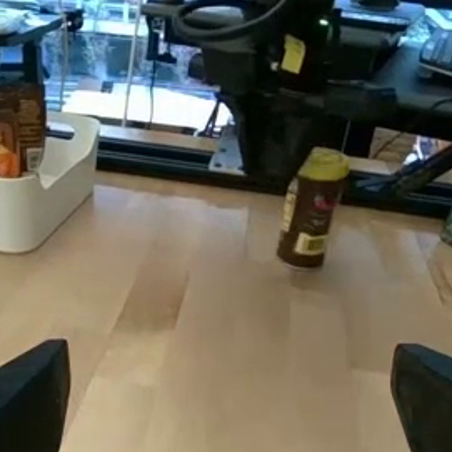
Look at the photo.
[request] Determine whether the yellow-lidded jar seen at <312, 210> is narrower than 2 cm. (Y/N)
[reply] N
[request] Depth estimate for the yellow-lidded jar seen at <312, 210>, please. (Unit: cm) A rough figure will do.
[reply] I'd estimate 49 cm.
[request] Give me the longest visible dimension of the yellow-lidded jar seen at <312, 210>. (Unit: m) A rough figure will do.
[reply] 0.12 m.
